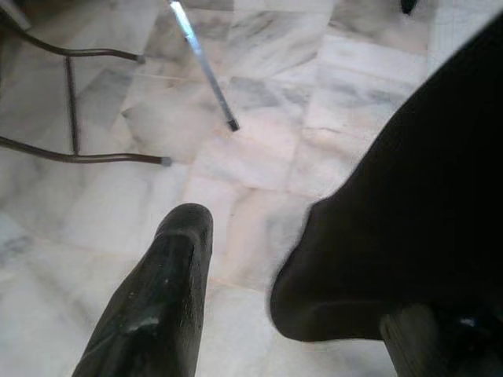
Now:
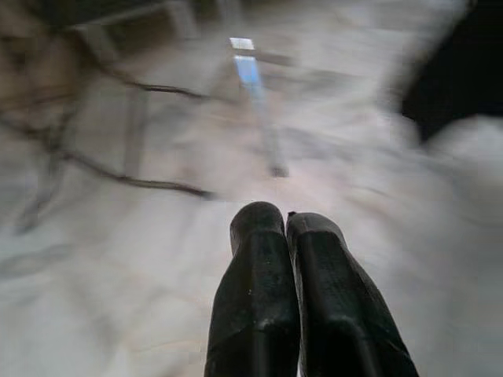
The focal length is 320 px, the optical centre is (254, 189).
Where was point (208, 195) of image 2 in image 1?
[166, 160]
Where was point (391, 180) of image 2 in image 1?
[346, 117]
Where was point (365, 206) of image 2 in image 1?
[323, 147]
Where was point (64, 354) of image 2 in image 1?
[45, 343]
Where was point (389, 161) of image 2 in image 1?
[341, 98]
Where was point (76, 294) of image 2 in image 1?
[45, 284]
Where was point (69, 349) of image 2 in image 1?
[50, 337]
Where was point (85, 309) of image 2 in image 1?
[57, 296]
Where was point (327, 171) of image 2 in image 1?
[282, 117]
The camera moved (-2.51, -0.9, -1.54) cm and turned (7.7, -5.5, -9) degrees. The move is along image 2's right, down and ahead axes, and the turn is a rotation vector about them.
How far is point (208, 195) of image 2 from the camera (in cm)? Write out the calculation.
Same point in image 1: (166, 160)
Lens distortion: small
Without the rotation = (166, 160) rotated by (-7.7, 5.5, 9) degrees = (201, 192)
Disparity in x = 201 - 208 = -7 px, too small to triangulate
Depth ≈ 94.5 cm
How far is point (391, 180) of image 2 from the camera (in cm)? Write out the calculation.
Same point in image 1: (346, 117)
Lens distortion: small
Without the rotation = (346, 117) rotated by (-7.7, 5.5, 9) degrees = (385, 177)
Disparity in x = 385 - 391 = -6 px, too small to triangulate
Depth ≈ 89.0 cm
